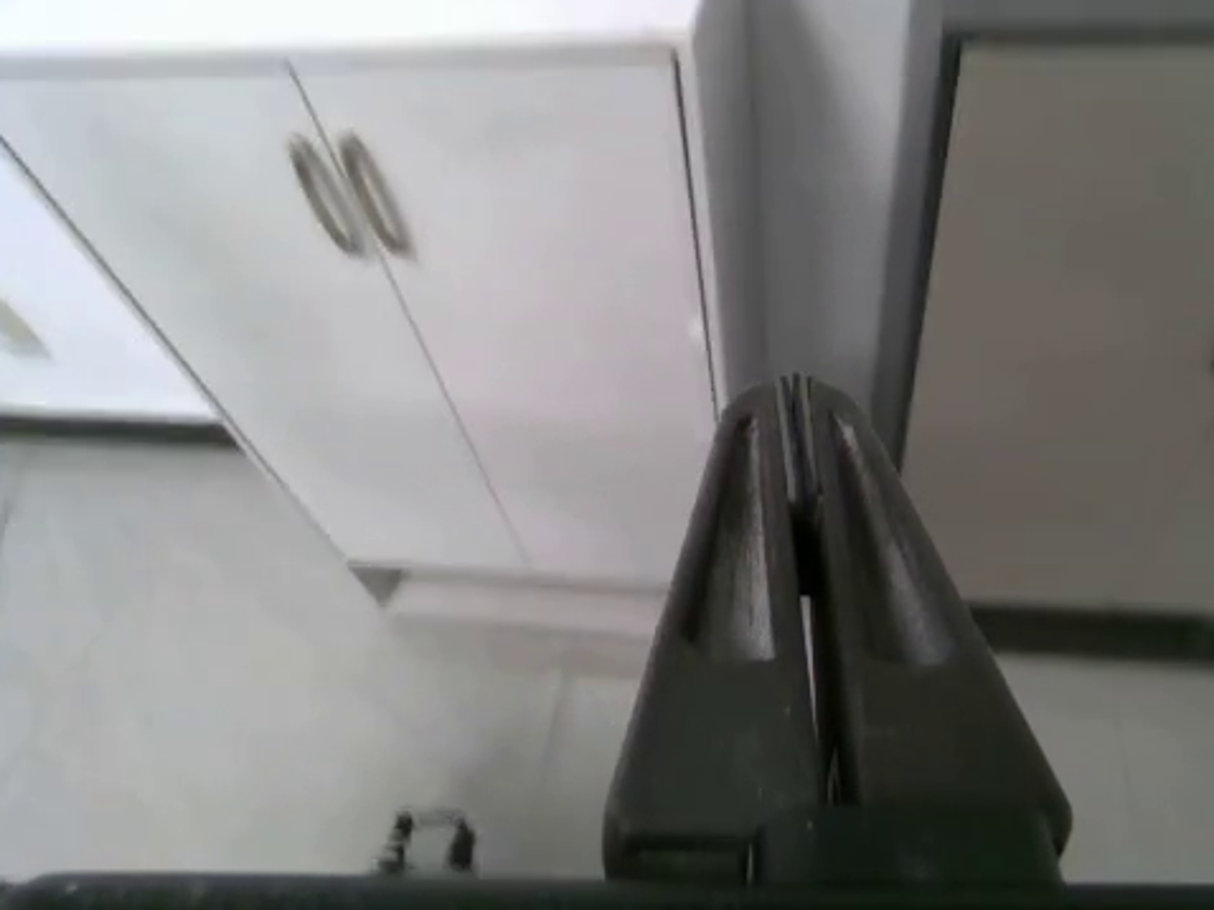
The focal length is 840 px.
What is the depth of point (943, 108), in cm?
57.2
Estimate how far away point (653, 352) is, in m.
0.776
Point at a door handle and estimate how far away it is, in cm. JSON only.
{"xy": [316, 181], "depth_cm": 66.3}
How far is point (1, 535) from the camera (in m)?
1.452
